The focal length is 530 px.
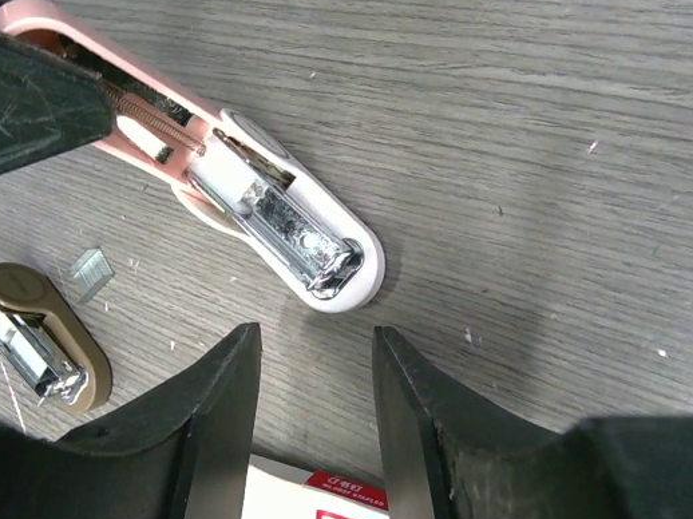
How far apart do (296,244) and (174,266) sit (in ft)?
0.192

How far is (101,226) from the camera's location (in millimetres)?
196

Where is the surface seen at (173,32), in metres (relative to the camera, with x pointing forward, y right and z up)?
(0.178, -0.059, 0.077)

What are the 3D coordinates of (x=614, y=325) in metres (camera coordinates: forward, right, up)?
(0.128, 0.064, -0.016)

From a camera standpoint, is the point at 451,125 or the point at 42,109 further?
the point at 451,125

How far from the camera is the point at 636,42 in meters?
0.124

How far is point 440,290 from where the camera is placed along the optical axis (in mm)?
145

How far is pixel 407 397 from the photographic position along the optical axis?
9.3 centimetres

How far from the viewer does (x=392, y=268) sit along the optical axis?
5.90 inches

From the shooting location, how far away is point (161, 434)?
7.2cm

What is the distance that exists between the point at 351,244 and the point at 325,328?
3.0 centimetres

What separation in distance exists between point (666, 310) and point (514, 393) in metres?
0.041

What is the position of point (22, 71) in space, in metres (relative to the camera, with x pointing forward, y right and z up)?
(0.102, -0.064, 0.037)

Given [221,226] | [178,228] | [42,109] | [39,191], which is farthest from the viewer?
[39,191]

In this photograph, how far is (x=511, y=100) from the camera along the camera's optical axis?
136 millimetres

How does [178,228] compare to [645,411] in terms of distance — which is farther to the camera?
[178,228]

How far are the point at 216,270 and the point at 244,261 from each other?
0.012 meters

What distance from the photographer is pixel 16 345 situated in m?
0.189

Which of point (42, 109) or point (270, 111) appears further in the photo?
point (270, 111)

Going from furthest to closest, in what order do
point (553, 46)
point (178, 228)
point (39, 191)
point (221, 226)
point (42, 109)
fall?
1. point (39, 191)
2. point (178, 228)
3. point (221, 226)
4. point (553, 46)
5. point (42, 109)

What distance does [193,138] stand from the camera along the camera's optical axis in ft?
0.466

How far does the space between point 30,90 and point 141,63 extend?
0.092 ft

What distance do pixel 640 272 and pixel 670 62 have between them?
48 millimetres
